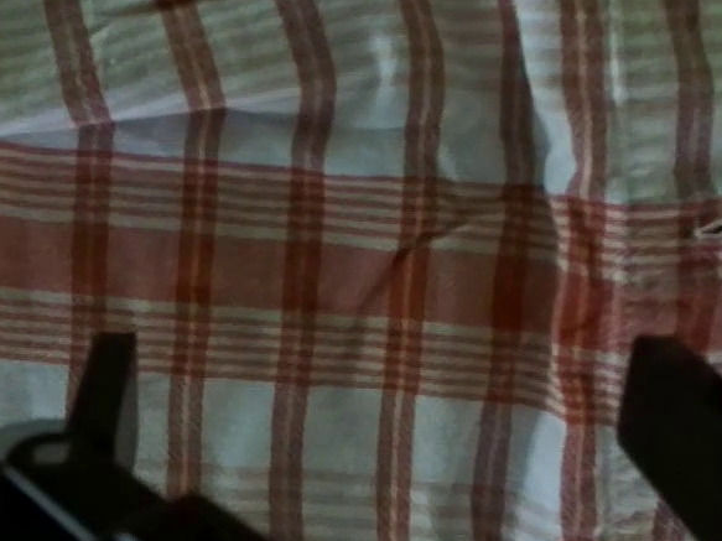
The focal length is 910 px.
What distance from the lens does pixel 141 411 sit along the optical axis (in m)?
0.238

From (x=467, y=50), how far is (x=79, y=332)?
0.406 feet

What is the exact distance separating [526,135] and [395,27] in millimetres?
43

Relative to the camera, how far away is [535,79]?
0.231m

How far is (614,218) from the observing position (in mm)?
233

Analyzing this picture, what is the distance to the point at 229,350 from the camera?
0.240 meters

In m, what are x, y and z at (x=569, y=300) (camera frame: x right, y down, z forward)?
(0.051, 0.007, 0.241)

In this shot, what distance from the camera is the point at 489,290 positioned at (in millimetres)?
245

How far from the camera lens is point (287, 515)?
246 mm

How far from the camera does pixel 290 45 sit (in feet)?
0.748

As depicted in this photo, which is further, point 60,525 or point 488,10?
point 488,10

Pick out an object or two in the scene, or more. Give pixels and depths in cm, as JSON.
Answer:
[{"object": "towel", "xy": [248, 271], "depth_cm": 23.9}]

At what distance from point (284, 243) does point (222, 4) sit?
6.3 cm

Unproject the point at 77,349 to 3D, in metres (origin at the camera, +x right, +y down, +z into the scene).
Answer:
(-0.075, 0.021, 0.234)

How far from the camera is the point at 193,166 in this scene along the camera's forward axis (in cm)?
23.5

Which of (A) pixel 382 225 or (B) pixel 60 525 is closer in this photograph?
(B) pixel 60 525

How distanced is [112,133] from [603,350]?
13.7cm
